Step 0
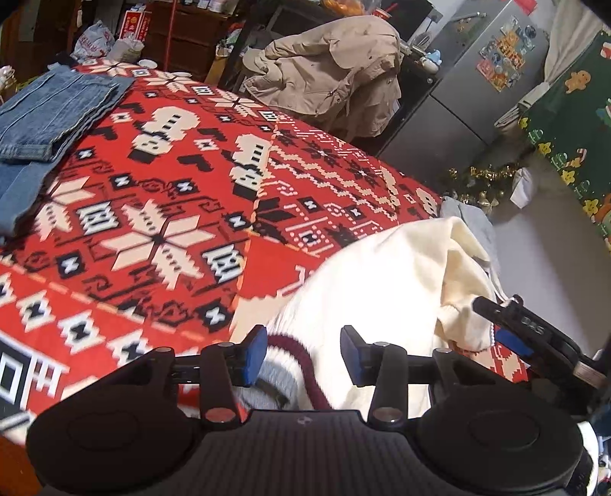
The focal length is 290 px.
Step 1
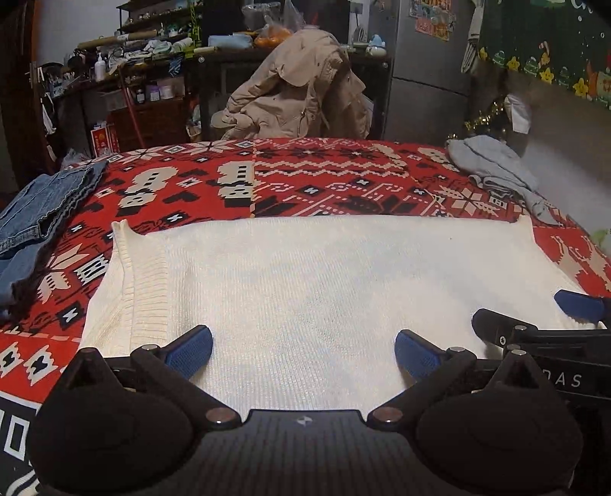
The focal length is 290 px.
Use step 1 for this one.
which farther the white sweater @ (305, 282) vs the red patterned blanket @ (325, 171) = red patterned blanket
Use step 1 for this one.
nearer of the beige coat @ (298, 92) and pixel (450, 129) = beige coat @ (298, 92)
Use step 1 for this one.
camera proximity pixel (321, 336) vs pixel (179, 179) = pixel (321, 336)
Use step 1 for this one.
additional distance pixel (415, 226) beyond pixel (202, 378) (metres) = 0.115
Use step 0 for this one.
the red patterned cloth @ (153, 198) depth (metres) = 0.245
